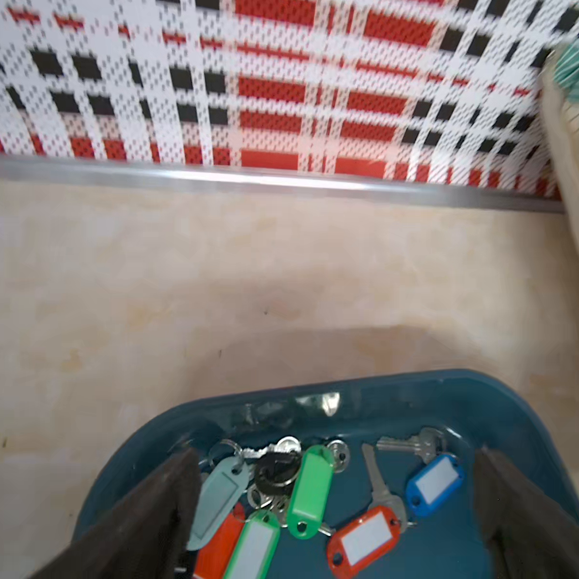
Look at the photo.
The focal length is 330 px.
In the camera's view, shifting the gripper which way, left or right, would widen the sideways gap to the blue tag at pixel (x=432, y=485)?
left
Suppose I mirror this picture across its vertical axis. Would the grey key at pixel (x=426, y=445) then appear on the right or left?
left
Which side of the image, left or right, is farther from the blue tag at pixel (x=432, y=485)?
left
